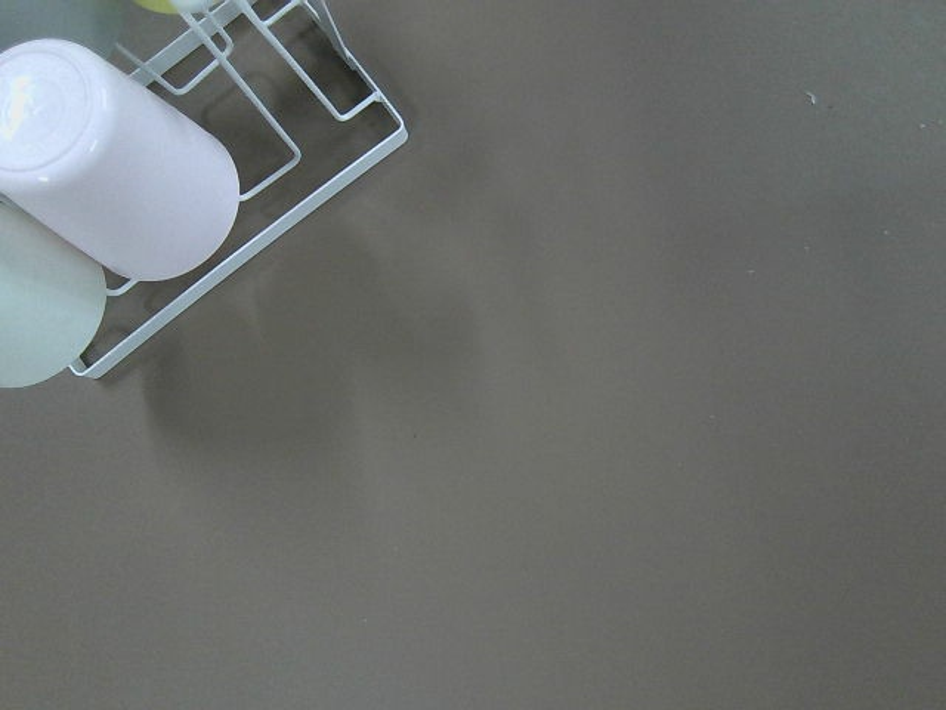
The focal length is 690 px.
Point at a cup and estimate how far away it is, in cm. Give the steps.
Position in the image: (104, 161)
Opposite edges: (55, 230), (150, 92)
Size in the image = sqrt((150 - 55)**2 + (230 - 92)**2) = 168 px
Actual size ~ 6.2 cm
Distance = focal length * actual size / size in the image = 690 * 6.2 / 168 = 25.5 cm
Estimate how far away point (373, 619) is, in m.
0.358
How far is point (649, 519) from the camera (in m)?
0.355
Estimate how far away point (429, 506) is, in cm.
36.4
